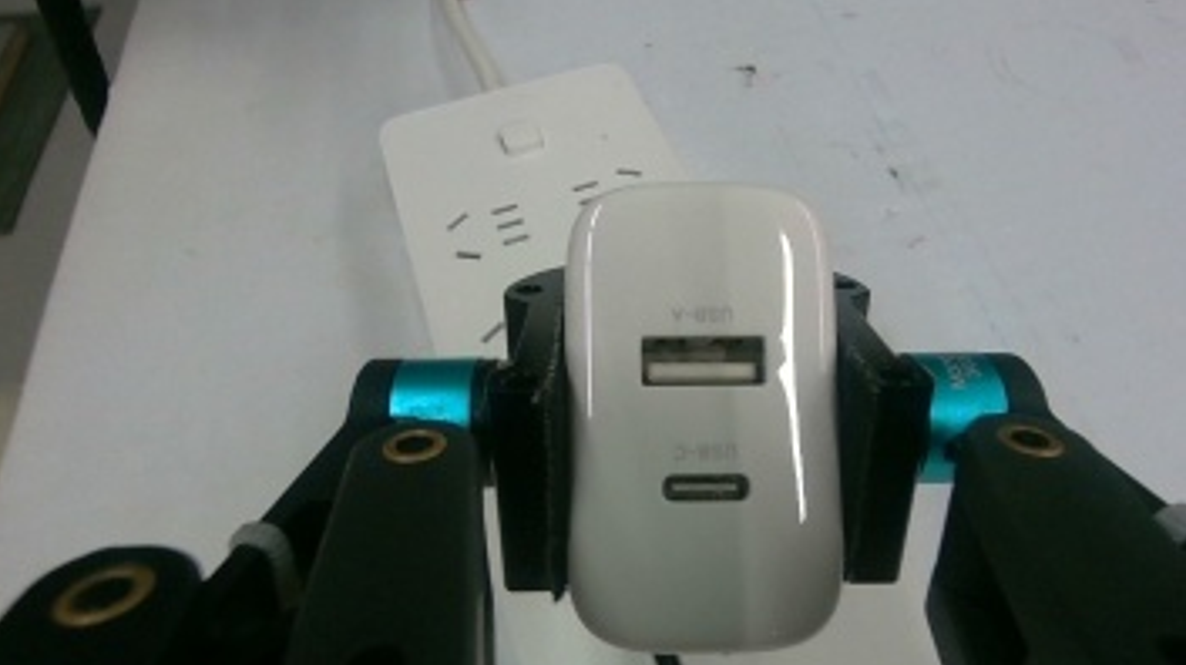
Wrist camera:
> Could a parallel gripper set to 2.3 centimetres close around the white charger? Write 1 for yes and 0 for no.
0
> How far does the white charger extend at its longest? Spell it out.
Six centimetres
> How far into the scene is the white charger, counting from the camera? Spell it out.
Ten centimetres
